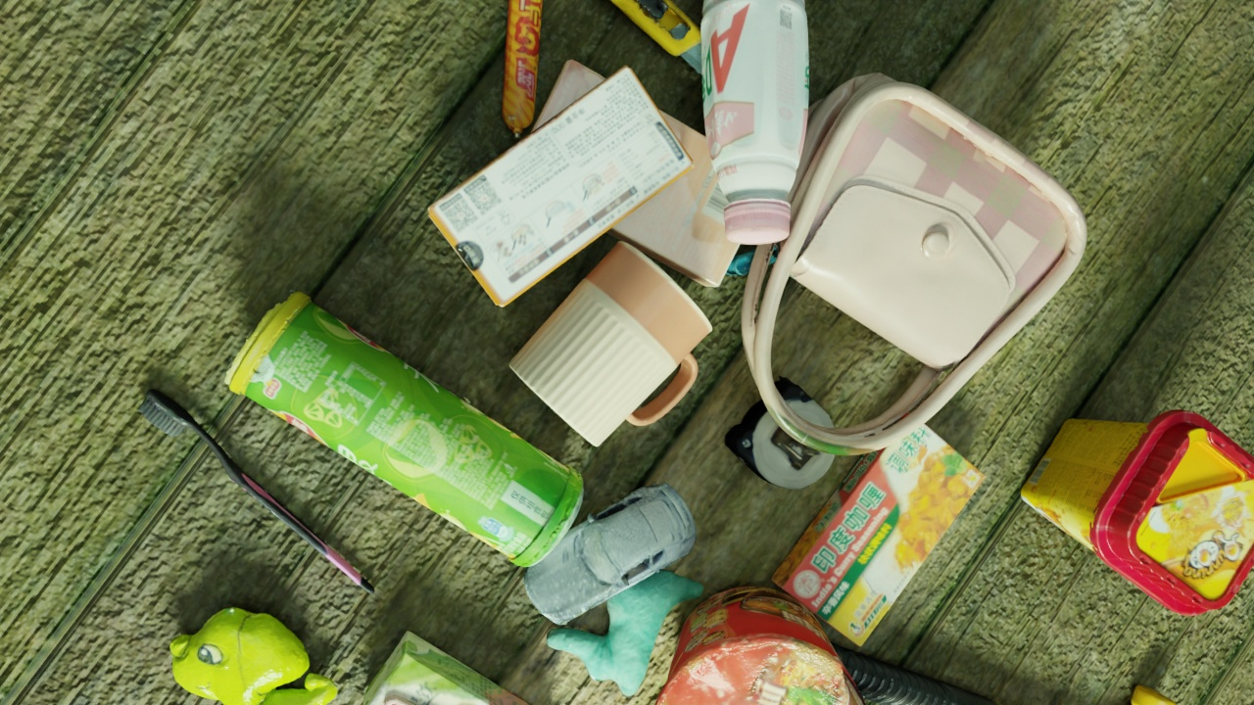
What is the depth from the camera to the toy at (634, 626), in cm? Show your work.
Edges: (668, 570), (594, 679)
Physical size across the view ≈ 9.0 cm
Apparent size = √((668 − 594)² + (679 − 570)²) = 132 px
Focal length ≈ 900 px
Depth = focal length × physical size ÷ apparent size = 900 × 9.0 ÷ 132 = 61.4 cm
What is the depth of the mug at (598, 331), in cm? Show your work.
Edges: (681, 288), (559, 418)
Physical size across the view ≈ 11.5 cm
Apparent size = √((681 − 559)² + (418 − 288)²) = 178 px
Depth = focal length × physical size ÷ apparent size = 900 × 11.5 ÷ 178 = 58.1 cm
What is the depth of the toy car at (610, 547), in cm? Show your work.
Edges: (529, 600), (687, 507)
Physical size across the view ≈ 12.2 cm
Apparent size = √((687 − 529)² + (600 − 507)²) = 183 px
Depth = focal length × physical size ÷ apparent size = 900 × 12.2 ÷ 183 = 60.0 cm
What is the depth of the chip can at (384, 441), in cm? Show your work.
Edges: (248, 335), (562, 538)
Physical size across the view ≈ 23.1 cm
Apparent size = √((562 − 248)² + (538 − 335)²) = 374 px
Depth = focal length × physical size ÷ apparent size = 900 × 23.1 ÷ 374 = 55.6 cm
